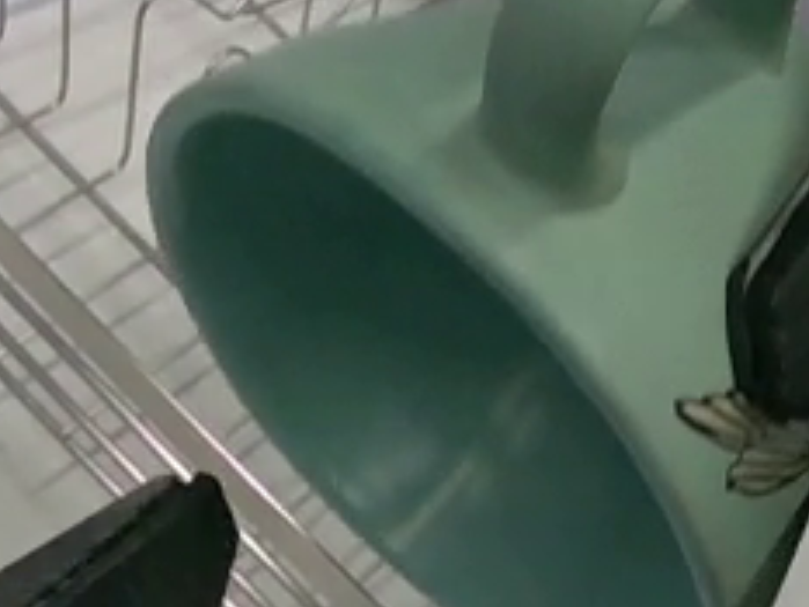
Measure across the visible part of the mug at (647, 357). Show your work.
True size ~ 6.6 cm
Edges: (432, 4), (780, 576)
Size in pixels = sqrt((780 - 432)**2 + (576 - 4)**2) = 670 px
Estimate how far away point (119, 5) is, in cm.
51.0
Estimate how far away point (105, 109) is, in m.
0.482
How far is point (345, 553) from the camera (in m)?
0.435
